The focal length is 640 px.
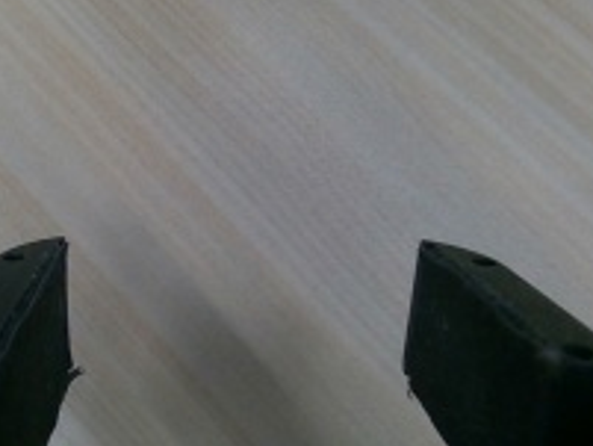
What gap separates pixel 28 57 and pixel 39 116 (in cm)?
1.4

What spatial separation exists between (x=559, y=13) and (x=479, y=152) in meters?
0.040

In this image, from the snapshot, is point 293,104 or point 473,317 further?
point 293,104

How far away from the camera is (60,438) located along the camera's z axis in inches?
4.81

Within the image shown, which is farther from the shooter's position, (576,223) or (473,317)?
(576,223)

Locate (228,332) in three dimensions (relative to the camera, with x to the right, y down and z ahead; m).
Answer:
(-0.014, 0.023, 0.134)

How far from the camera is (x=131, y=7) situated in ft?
0.465

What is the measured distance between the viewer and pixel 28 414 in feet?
0.245

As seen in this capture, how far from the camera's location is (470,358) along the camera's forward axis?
0.088m

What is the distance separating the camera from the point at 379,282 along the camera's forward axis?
0.468ft

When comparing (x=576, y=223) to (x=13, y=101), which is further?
(x=576, y=223)

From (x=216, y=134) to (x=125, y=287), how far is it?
0.128 feet

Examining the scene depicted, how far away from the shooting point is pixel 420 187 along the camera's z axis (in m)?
0.149

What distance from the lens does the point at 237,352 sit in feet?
0.437

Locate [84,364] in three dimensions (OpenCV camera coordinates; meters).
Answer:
(-0.043, 0.029, 0.126)

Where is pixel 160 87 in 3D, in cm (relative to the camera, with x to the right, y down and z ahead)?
(-3.0, -3.0, 14.0)

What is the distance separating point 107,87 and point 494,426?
0.101 meters

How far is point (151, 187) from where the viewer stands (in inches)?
5.33

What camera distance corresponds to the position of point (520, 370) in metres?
0.078

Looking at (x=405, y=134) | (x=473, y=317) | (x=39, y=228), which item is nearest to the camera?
(x=473, y=317)

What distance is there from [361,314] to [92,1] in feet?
0.299

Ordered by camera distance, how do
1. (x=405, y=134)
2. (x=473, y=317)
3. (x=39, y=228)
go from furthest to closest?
(x=405, y=134), (x=39, y=228), (x=473, y=317)

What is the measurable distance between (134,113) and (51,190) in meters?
0.025
